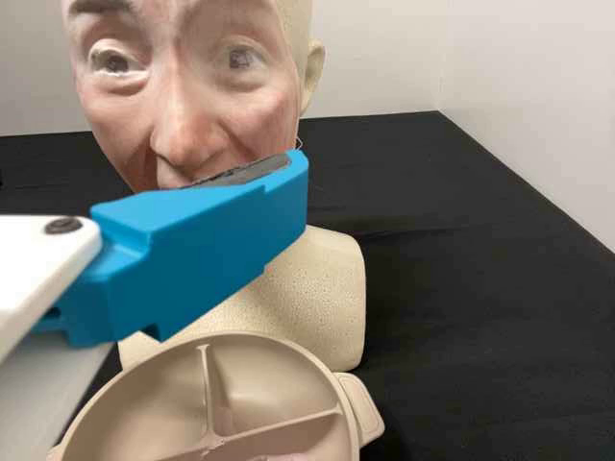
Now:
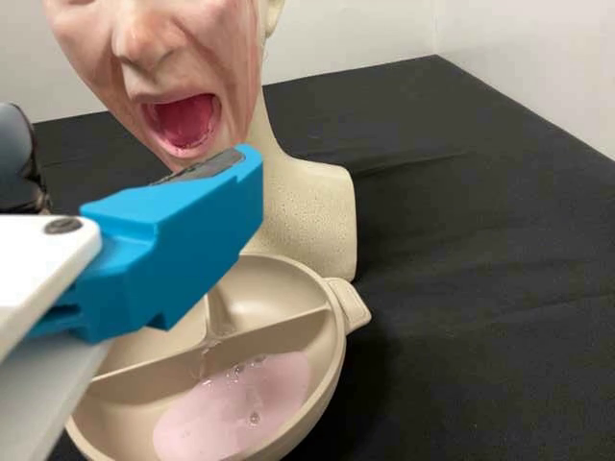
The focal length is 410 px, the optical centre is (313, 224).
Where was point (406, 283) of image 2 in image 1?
[413, 375]
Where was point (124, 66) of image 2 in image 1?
[160, 160]
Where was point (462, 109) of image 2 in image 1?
[464, 175]
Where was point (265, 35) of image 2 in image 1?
[296, 117]
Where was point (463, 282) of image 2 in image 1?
[472, 380]
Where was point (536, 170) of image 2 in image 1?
[539, 255]
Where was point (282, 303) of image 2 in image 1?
[286, 391]
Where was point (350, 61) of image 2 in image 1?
[352, 107]
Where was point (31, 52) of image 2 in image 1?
[29, 64]
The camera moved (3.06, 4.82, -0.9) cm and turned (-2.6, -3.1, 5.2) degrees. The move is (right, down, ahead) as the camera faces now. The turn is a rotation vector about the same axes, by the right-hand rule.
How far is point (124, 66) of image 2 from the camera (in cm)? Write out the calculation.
In image 1: (160, 160)
Lens distortion: small
Without the rotation = (160, 160) rotated by (2.6, 3.1, -5.2) degrees = (178, 155)
Parallax in y = 155 - 66 = 89 px
Pixels from centre = 155 - 224 = -69 px
Depth = (focal length * move down - pixels from centre * move ahead) / parallax = (410 * 4.82 - (-69) * (-0.9)) / 89 = (1976.2 - 62.1) / 89 = 1914.1 / 89 = 21.5 cm
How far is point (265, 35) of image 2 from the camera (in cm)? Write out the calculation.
In image 1: (296, 117)
Lens distortion: small
Without the rotation = (296, 117) rotated by (2.6, 3.1, -5.2) degrees = (308, 98)
Parallax in y = 98 - 35 = 63 px
Pixels from centre = 98 - 224 = -126 px
Depth = (focal length * move down - pixels from centre * move ahead) / parallax = (410 * 4.82 - (-126) * (-0.9)) / 63 = (1976.2 - 113.4) / 63 = 1862.8 / 63 = 29.6 cm
